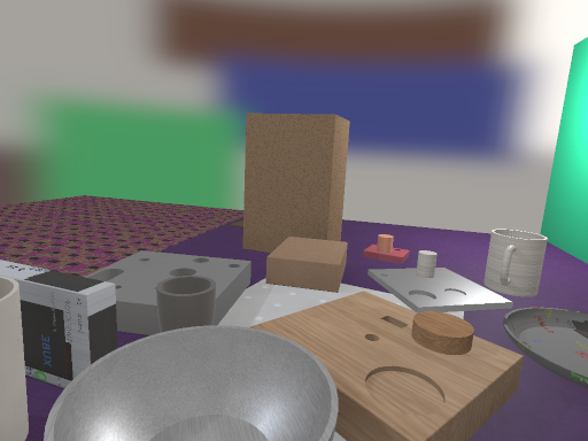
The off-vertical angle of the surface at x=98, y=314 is 0°.
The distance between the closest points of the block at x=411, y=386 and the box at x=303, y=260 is 2.9 inches.
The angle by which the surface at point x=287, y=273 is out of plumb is 0°.
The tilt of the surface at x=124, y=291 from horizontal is 1°.
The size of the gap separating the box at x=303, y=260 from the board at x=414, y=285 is 1.5 inches.
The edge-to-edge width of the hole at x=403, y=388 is 2.1 inches.
